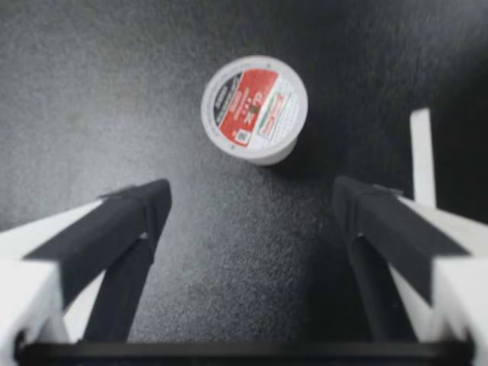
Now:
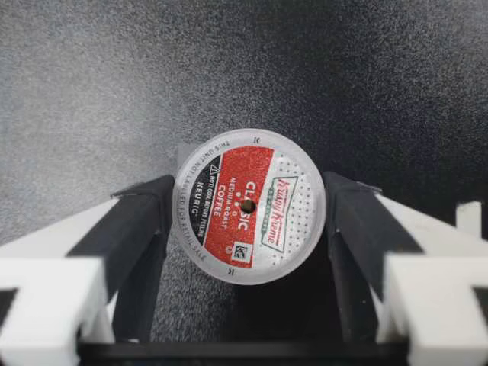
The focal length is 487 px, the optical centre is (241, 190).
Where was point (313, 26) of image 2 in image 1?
out of view
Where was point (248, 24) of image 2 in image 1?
out of view
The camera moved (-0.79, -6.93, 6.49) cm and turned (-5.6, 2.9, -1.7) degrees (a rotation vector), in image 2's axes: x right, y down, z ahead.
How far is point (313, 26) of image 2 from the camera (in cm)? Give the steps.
Match in image 1: out of view, so can't triangulate
Depth ≈ 19.4 cm
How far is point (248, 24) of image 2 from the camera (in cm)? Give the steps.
Match in image 1: out of view, so can't triangulate
Depth ≈ 19.7 cm
